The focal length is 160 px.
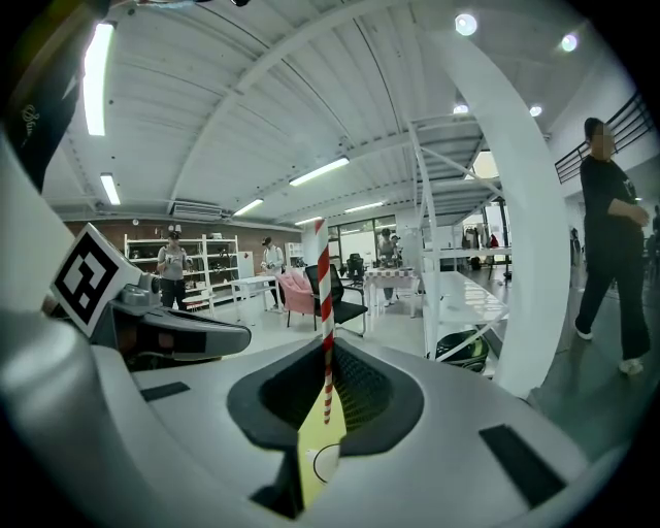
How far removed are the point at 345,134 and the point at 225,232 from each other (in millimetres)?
4457

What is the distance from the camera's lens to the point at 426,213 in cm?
144.0

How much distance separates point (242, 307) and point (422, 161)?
431.6cm

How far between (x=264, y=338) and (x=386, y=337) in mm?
1701

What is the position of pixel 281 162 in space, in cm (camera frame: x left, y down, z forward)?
(86.9, -185.6, 254.3)

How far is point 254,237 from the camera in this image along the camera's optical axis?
17.148 ft

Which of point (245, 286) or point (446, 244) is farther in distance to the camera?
point (446, 244)

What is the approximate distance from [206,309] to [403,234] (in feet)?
20.602

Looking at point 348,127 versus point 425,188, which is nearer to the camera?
point 425,188

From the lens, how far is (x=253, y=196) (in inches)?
146.36

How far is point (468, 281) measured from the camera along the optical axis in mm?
1526

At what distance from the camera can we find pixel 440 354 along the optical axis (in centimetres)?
88.3

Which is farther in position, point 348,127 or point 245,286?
point 245,286

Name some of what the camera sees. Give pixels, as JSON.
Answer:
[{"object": "red-and-white striped straw", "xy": [325, 298]}, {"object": "cup", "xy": [327, 464]}]

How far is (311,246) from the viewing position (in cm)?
524.4

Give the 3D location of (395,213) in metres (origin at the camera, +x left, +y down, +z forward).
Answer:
(-2.220, -1.582, 4.753)

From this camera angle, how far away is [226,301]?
4.252 metres

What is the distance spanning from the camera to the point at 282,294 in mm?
3159
